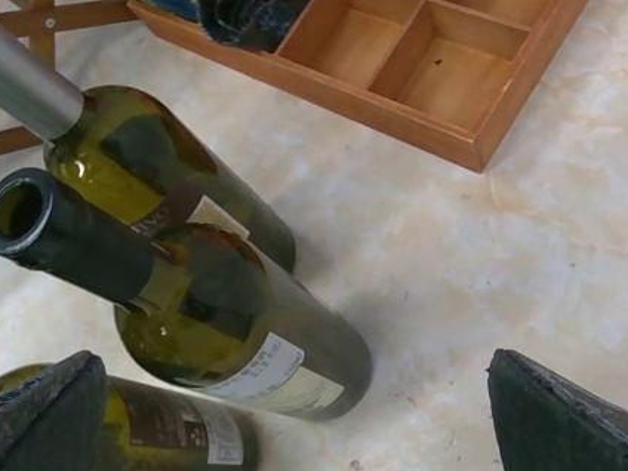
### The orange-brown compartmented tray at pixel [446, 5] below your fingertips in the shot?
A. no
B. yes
A

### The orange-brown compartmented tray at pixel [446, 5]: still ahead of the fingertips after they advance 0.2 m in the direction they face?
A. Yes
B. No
A

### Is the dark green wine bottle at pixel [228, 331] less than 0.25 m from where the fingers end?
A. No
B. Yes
B

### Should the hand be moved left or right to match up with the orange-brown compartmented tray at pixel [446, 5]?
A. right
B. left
A

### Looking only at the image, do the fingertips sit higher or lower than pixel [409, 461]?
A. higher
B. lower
A

